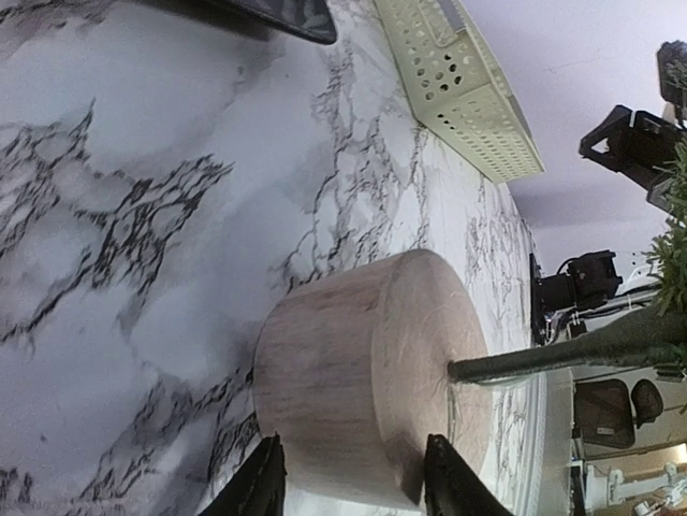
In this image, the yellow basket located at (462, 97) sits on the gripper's right.
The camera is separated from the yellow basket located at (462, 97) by 11.1 inches.
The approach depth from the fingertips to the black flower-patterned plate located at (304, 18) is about 5.7 inches.
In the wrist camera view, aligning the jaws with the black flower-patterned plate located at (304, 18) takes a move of 1.1 inches left and 5.5 inches up.
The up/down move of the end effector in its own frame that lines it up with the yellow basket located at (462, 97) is 4.0 inches up.
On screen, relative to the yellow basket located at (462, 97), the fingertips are lower.
